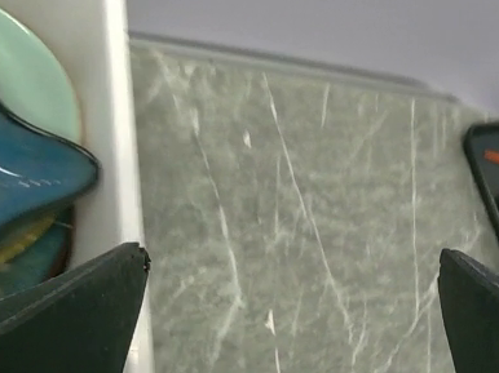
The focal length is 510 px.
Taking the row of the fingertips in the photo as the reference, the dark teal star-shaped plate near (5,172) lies above it.
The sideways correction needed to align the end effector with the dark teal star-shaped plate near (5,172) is 0.173 metres left.
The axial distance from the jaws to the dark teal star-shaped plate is 0.113 metres.
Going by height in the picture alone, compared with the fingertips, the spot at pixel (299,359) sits lower.
